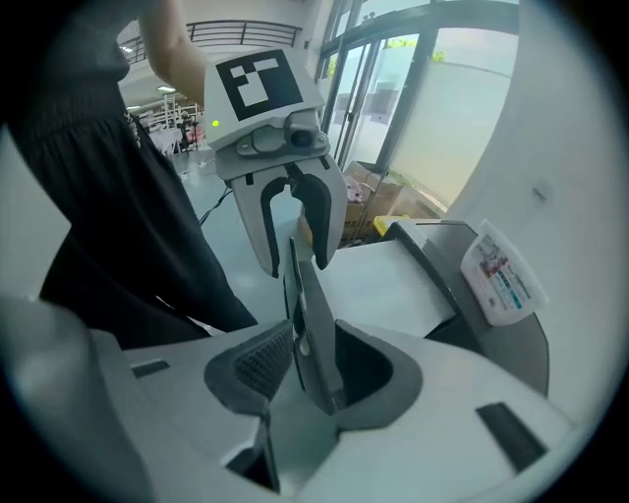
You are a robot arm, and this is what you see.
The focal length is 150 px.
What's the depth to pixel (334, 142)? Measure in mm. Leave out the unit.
2061
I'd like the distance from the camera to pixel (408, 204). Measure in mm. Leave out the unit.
1400
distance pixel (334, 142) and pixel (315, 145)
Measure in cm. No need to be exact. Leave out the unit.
255
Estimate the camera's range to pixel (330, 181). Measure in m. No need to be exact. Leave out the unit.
0.14
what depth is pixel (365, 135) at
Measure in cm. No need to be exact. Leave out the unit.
154
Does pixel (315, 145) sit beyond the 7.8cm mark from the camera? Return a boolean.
True
